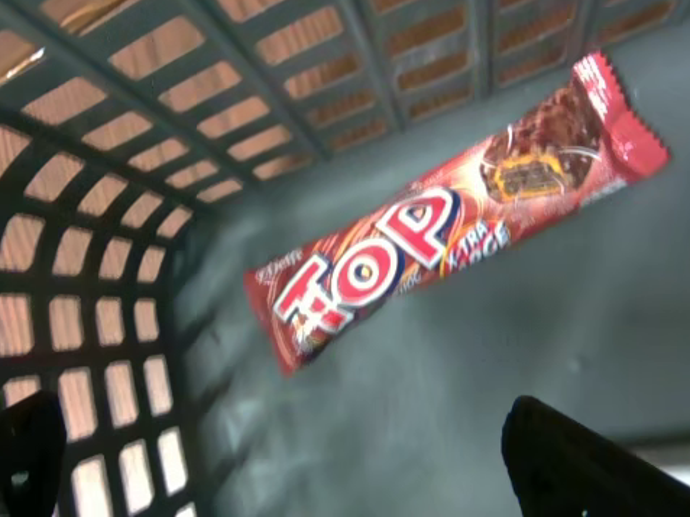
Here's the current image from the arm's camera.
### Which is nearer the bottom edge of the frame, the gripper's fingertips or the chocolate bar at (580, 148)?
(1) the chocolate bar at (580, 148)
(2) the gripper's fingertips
2

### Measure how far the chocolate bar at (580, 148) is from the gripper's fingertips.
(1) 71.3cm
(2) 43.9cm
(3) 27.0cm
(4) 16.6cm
4

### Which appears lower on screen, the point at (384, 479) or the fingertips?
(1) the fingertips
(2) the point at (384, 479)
2

